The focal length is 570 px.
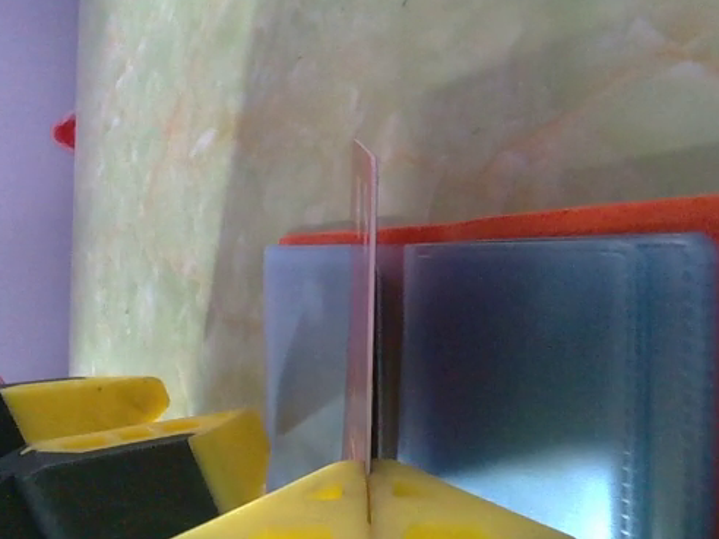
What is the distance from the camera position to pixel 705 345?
0.080 meters

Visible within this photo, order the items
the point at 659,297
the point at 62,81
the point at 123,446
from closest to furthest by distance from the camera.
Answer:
the point at 659,297
the point at 123,446
the point at 62,81

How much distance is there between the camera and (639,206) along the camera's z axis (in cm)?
9.3

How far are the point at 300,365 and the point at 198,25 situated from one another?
17.1 cm

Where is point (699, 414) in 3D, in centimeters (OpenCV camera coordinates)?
(4.8, 2.1, 8.1)

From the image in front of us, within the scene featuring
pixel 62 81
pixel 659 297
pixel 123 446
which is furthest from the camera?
pixel 62 81

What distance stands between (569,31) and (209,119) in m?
0.174

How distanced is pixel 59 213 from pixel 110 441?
50.2 cm

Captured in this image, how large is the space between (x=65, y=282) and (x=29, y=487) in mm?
517

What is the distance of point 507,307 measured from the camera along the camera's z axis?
0.355 feet

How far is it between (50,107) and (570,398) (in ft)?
1.944

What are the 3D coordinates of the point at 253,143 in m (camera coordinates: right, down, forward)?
(-0.039, -0.046, 0.209)

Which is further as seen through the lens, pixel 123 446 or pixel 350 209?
pixel 350 209

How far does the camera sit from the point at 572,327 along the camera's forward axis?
0.318ft

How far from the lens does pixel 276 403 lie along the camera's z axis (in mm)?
188

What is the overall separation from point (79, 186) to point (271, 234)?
1.129ft

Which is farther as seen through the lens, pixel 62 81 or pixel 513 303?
pixel 62 81

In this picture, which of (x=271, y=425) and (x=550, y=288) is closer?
(x=550, y=288)

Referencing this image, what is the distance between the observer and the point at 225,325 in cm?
22.6

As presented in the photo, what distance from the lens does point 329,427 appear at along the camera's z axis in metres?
0.161

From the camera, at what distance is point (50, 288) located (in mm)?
570

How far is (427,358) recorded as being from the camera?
12.7 cm

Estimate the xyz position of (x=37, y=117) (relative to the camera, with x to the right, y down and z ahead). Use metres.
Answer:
(-0.312, -0.147, 0.545)
